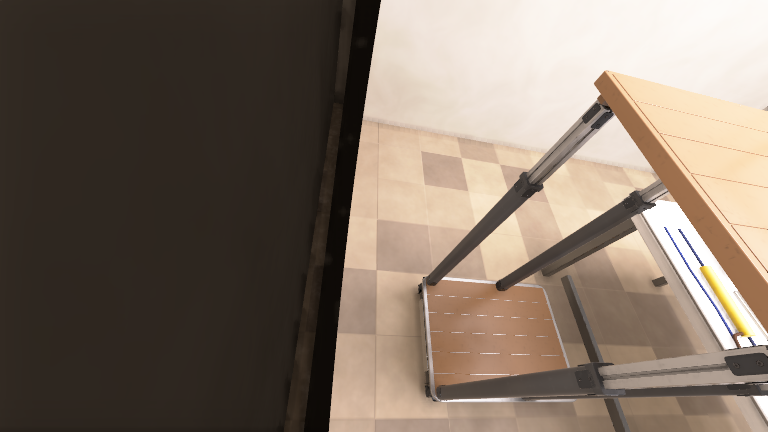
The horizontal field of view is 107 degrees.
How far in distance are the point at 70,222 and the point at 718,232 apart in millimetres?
634

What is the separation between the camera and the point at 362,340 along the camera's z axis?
56.28 inches

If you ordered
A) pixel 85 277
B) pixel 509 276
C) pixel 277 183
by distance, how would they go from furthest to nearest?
pixel 509 276, pixel 277 183, pixel 85 277

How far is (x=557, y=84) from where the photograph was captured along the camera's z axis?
2.090m

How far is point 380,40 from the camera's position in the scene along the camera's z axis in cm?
183.4

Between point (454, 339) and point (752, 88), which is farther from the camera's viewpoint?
point (752, 88)

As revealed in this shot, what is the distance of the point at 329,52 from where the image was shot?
1.152 metres

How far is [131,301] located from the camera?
0.123 m

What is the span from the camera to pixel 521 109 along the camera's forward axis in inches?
89.21

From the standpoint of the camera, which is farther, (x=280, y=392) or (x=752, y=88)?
(x=752, y=88)

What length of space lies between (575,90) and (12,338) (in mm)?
2733

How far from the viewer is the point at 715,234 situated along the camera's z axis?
39.6 centimetres

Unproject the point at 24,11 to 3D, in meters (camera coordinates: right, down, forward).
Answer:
(-0.088, -0.050, 0.070)

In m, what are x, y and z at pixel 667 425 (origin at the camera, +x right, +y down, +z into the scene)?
(1.522, 1.124, 1.538)

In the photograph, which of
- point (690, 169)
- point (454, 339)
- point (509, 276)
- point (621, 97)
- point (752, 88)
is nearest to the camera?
point (690, 169)

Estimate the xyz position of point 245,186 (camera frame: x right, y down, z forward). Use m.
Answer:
(-0.127, -0.027, 0.263)

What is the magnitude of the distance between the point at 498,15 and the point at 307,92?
1.675m

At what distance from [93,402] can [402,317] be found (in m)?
1.519

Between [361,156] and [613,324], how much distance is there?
199.1cm

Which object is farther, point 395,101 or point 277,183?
point 395,101

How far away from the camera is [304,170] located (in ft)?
2.472

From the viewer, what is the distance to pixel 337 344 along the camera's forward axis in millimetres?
1395

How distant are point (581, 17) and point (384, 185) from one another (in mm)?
1568
